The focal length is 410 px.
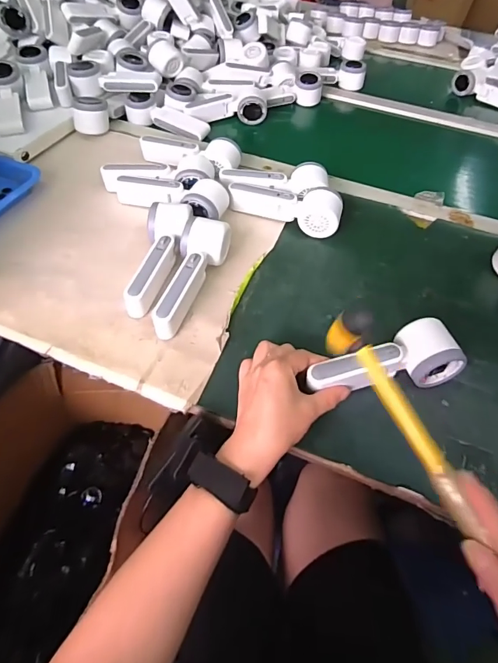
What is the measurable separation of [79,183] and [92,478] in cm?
62.6

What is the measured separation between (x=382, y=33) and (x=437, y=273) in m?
0.941

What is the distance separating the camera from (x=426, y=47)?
1067 millimetres

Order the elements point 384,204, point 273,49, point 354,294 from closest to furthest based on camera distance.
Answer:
point 354,294 → point 384,204 → point 273,49

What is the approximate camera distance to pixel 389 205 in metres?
0.624

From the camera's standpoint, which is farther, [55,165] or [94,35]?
[94,35]

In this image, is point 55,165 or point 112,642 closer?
point 112,642

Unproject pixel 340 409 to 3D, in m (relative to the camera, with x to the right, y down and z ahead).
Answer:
(0.094, 0.072, 0.449)

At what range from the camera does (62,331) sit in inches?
18.96

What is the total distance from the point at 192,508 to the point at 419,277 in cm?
39.4

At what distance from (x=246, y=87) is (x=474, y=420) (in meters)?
0.696

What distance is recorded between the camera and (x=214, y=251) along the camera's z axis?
0.513 meters

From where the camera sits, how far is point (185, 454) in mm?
397

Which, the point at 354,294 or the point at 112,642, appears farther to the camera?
the point at 354,294

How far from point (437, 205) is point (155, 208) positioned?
17.62 inches

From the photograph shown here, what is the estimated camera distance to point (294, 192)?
0.590 meters

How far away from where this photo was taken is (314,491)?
616mm

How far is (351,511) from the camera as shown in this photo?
58.4cm

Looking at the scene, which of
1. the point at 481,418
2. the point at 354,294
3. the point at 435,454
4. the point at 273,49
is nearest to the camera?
the point at 435,454

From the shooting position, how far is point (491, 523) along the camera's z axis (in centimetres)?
30.6

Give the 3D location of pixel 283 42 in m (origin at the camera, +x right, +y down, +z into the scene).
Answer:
(0.087, -0.721, 0.899)

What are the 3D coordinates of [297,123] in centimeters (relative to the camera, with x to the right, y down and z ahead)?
(11.2, -47.7, 86.3)

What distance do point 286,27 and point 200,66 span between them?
0.292 metres
